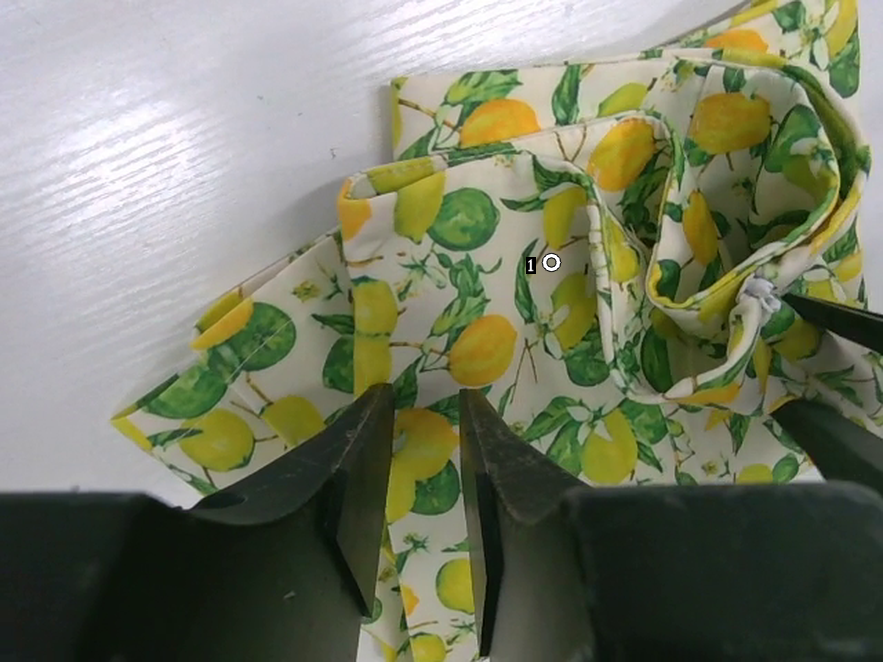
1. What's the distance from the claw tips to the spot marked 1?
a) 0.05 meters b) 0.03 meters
a
